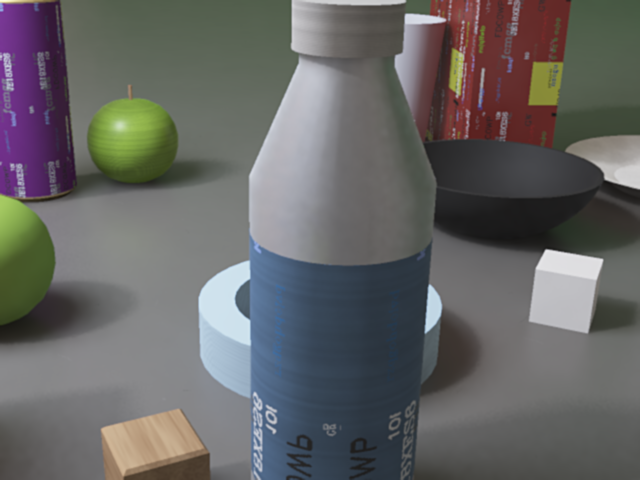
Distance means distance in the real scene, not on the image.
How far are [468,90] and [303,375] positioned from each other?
1.365 feet

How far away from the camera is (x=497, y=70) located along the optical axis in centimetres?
58.9

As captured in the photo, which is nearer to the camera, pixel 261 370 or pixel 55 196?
pixel 261 370

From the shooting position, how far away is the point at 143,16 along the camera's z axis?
5.231 ft

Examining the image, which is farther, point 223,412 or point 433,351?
point 433,351

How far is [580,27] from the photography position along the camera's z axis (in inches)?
63.01

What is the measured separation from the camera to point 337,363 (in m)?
0.226

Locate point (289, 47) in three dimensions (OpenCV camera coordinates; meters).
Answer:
(-0.046, -0.293, 1.252)

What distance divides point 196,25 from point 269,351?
133.1cm

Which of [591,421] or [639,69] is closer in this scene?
[591,421]

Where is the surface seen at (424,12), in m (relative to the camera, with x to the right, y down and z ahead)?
(0.229, -0.498, 1.799)

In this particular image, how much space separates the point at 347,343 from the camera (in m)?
0.224

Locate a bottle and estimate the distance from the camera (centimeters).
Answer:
(340, 256), 21.5 centimeters

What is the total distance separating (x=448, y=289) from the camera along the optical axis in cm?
43.5

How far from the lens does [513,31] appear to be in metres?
0.580

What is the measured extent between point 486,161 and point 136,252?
254 millimetres

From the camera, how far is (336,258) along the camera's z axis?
215mm

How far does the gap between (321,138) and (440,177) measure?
368 millimetres
